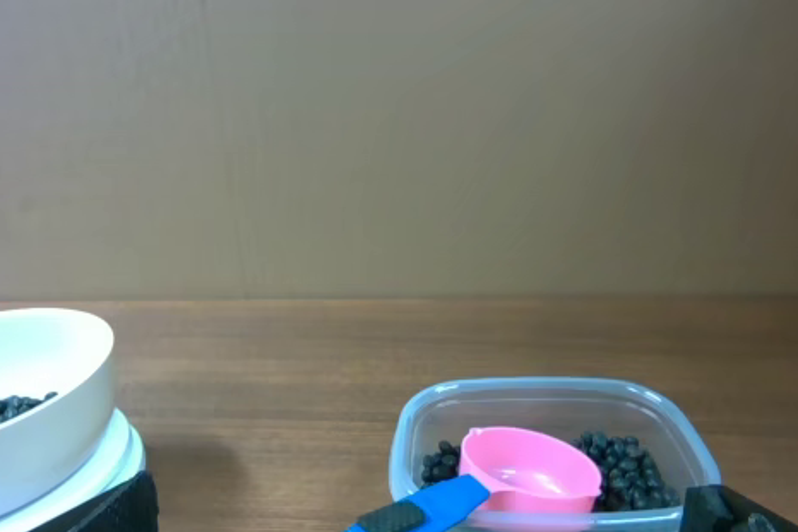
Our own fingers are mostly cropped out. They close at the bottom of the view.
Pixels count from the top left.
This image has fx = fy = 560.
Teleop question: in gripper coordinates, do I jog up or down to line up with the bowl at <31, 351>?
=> To aim directly at the bowl at <31, 351>, the end effector must shift, in its own frame, down.
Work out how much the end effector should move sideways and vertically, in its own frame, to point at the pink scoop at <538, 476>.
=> The gripper should go 6.3 centimeters to the right and 15.0 centimeters down.
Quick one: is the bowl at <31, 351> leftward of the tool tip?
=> yes
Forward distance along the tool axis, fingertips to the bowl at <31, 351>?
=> 26.9 centimeters forward.
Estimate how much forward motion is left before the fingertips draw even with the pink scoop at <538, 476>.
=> 17.9 centimeters more.
